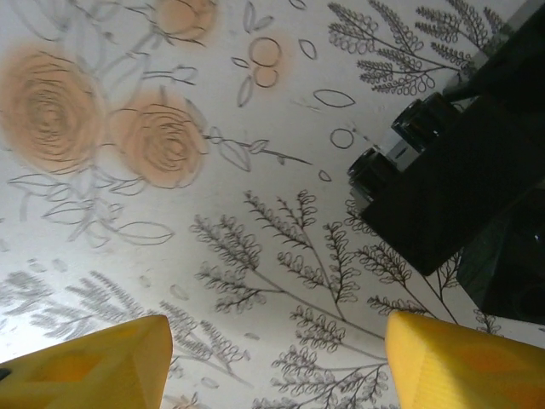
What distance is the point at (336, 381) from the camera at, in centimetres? I'd say 11.1 cm.
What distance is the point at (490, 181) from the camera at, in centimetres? I'd say 6.1 cm.
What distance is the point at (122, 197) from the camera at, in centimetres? I'd say 11.1 cm.
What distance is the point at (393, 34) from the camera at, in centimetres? I'd say 8.6 cm.
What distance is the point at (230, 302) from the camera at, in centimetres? I'd say 11.2 cm.
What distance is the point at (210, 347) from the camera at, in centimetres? I'd say 11.7 cm.
